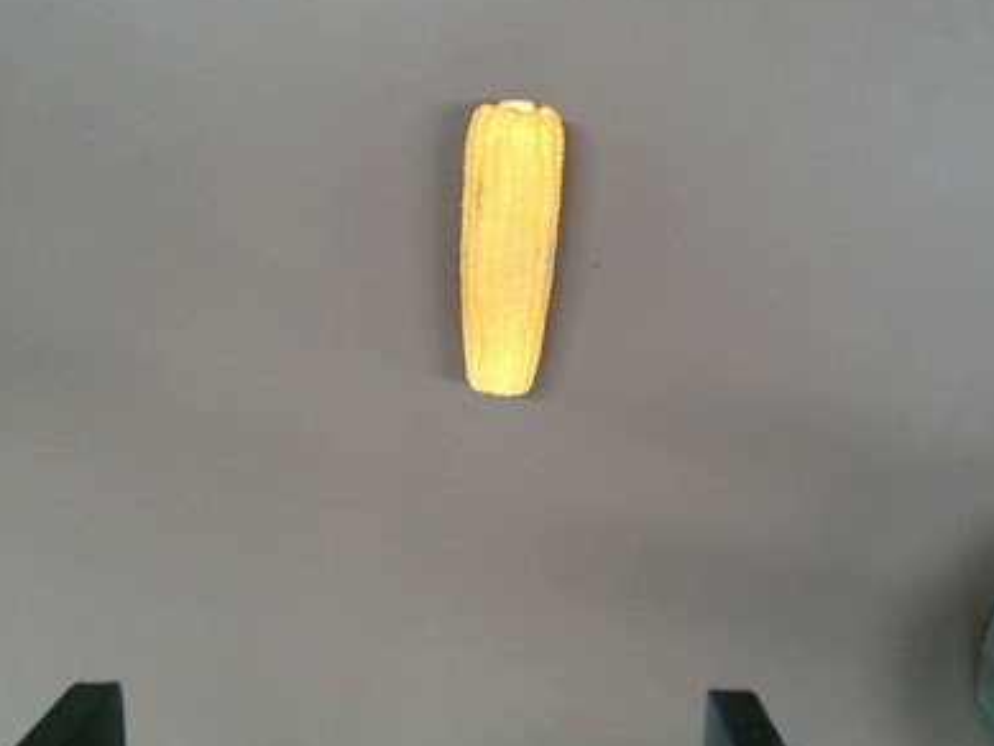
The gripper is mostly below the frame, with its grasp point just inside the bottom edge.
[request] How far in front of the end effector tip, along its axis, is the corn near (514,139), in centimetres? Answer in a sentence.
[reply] Only counting the approach direction, the corn near (514,139) is forward of the fingertip plane by 34.8 cm.
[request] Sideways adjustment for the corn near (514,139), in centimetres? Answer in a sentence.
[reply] Lining my fingers up with the corn near (514,139) takes a sideways move of 2.7 cm right.
